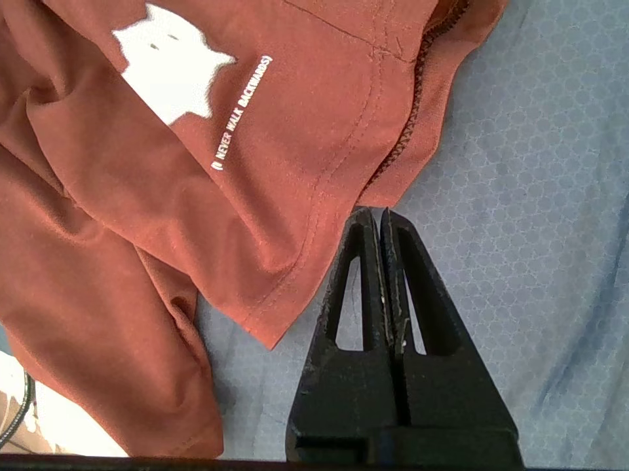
Camera distance of the surface at (158, 353)? Use centimeters. Answer in a sentence. -> Measured from the camera, the surface at (158, 353) is 30.0 cm away.
distance from camera to the surface at (225, 238)? Use centimeters. Answer in a sentence. -> The depth of the surface at (225, 238) is 27.2 cm.
How far are the surface at (584, 99) and the surface at (158, 353) from each other? Use centimeters. Answer in a sentence. -> The distance of the surface at (584, 99) from the surface at (158, 353) is about 30.1 cm.
What's the distance between the surface at (614, 377) and the surface at (623, 68)? Use centimeters. Answer in a sentence. -> Measured point to point, the surface at (614, 377) and the surface at (623, 68) are 15.4 cm apart.
